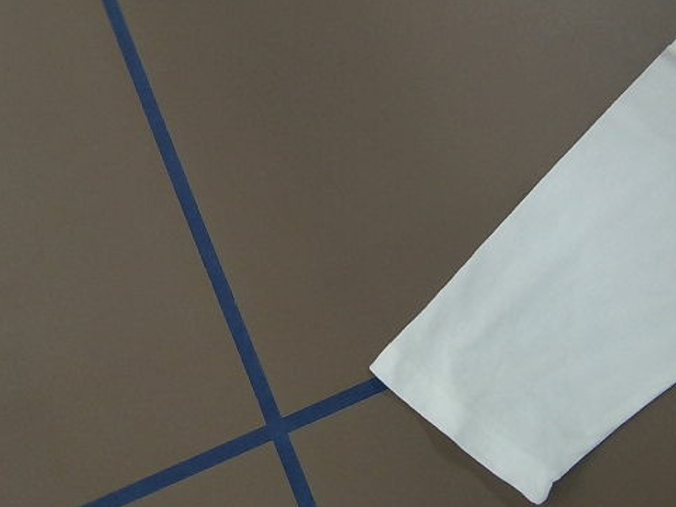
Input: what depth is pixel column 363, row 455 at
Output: About 15.3 in.
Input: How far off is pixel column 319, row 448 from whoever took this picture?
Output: About 15.5 in.
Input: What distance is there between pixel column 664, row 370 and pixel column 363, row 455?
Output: About 7.5 in.
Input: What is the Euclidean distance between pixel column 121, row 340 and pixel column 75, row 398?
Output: About 1.7 in.
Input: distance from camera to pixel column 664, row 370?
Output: About 15.2 in.
